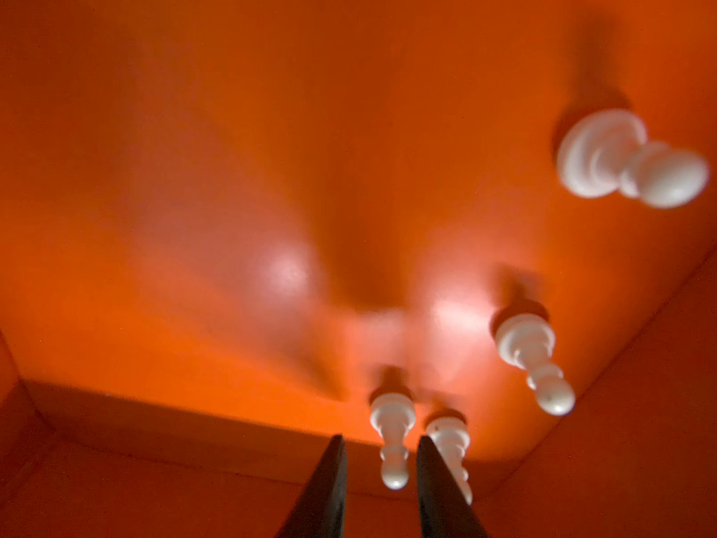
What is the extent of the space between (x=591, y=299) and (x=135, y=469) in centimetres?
17.2

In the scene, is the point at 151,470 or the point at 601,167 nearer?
the point at 601,167

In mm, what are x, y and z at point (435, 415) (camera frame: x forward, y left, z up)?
(105, -28, -49)

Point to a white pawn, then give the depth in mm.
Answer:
(393, 442), 91 mm

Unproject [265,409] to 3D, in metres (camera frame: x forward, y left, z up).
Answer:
(0.109, 0.032, -0.046)

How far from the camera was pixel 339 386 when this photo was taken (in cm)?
10.1

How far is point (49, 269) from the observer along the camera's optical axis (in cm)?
8.6

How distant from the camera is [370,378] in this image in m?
0.098

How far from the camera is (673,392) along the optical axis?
7.1cm

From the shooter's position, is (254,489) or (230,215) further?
(254,489)

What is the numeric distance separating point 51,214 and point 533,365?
123 mm

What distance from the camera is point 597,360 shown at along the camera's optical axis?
89mm

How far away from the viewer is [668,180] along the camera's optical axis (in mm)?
43

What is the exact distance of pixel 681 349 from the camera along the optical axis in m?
0.072

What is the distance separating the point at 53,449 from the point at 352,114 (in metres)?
0.157

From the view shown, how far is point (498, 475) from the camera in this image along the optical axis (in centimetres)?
12.1

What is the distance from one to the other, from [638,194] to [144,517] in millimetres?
168

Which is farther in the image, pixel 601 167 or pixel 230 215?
pixel 230 215
